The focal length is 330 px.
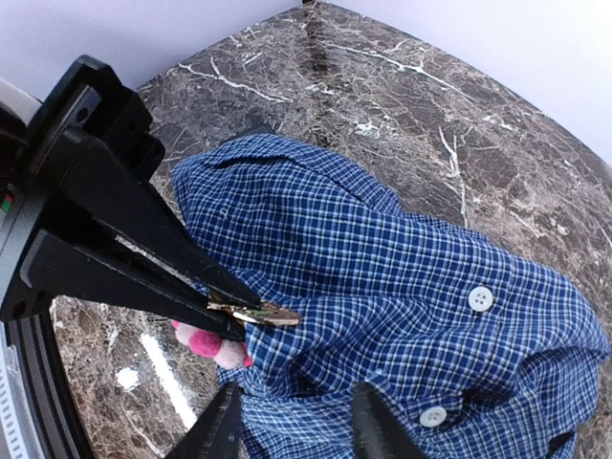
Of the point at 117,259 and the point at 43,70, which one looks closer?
the point at 117,259

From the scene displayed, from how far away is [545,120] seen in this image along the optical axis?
35.5 cm

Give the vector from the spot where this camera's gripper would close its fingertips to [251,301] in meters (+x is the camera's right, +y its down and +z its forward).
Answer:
(-0.016, -0.027, 0.020)

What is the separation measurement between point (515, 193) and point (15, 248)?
41.0 cm

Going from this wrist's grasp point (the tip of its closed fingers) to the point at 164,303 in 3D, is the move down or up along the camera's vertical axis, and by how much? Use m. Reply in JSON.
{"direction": "up", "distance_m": 0.028}

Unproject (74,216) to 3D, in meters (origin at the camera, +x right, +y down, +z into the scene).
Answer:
(-0.075, -0.005, 0.092)

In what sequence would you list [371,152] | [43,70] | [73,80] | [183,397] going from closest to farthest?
[73,80] < [183,397] < [371,152] < [43,70]

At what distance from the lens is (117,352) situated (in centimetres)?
28.9

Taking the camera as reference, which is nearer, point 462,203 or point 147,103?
point 462,203

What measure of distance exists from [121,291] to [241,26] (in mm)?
676

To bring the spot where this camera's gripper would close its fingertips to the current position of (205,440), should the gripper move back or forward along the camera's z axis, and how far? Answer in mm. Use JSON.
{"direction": "back", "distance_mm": 28}

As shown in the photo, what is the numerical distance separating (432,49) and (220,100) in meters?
0.362

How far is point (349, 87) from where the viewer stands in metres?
0.431

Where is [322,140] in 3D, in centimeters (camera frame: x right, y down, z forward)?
(3.1, -10.9, 38.5)

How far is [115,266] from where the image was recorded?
9.2 cm

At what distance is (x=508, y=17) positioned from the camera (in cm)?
32.5

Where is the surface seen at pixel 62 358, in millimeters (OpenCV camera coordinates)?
(-272, 148, 292)

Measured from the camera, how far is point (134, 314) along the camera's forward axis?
30.8 cm

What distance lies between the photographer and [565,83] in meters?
0.309

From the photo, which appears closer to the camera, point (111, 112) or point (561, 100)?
point (111, 112)

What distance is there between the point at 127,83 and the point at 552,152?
2.333 feet

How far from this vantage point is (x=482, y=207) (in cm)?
30.8

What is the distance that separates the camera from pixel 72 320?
0.314 meters

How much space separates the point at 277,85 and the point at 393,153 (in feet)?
0.699

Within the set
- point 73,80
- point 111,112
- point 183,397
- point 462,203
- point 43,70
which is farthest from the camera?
point 43,70

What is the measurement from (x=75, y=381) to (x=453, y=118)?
555 mm

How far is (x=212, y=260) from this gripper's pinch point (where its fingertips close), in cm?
5.2
